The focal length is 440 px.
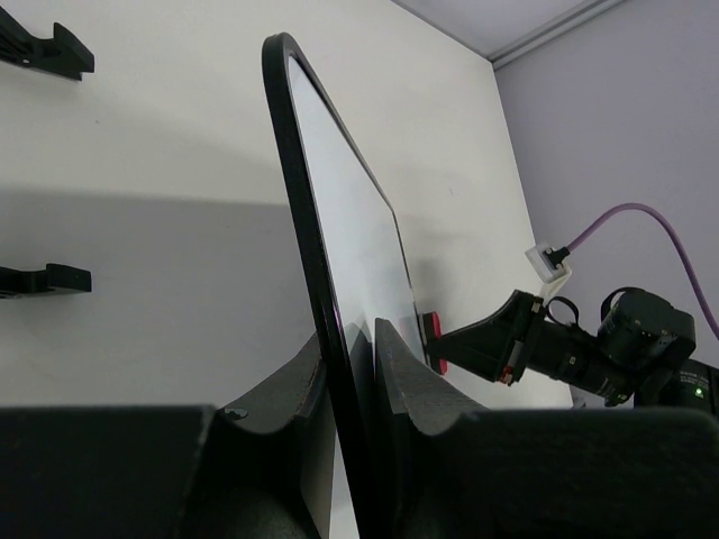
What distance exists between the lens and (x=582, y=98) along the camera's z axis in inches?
33.67

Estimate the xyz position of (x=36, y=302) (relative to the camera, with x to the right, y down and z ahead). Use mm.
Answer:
(-192, 15, 257)

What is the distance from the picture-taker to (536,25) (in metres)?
0.851

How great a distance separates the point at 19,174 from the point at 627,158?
2.972 ft

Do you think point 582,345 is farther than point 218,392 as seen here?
Yes

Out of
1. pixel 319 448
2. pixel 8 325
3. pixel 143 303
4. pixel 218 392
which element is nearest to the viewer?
pixel 319 448

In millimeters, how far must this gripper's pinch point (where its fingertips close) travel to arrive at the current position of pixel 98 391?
209

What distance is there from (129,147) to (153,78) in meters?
0.067

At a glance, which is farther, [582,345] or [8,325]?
[582,345]

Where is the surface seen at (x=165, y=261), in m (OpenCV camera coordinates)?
(-0.142, -0.011, 0.318)

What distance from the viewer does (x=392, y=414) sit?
74 mm

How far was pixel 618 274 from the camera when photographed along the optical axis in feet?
2.741

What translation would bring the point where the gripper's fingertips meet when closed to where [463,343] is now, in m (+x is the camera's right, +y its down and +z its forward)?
(0.112, 0.056, 0.333)

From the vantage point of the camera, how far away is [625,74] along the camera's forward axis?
0.808 meters

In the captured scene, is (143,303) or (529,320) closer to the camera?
(143,303)

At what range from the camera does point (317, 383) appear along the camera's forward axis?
0.299 ft

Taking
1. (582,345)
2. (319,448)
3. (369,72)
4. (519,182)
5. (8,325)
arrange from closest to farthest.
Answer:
(319,448), (8,325), (582,345), (369,72), (519,182)

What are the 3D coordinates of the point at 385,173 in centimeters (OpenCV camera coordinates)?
(2.9, -12.7, 54.3)

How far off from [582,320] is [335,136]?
34.01 inches

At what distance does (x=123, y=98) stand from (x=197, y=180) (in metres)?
0.076

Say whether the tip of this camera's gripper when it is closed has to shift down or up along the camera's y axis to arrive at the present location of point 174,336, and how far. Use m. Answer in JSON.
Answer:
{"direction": "down", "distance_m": 0.025}

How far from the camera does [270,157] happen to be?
0.410 meters

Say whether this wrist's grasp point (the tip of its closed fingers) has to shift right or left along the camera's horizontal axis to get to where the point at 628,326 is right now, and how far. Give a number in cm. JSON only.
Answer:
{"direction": "right", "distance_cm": 24.2}

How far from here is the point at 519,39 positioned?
892 mm

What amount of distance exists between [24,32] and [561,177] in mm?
872

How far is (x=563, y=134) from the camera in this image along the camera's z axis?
2.888 feet

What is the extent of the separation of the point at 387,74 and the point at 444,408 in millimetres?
597
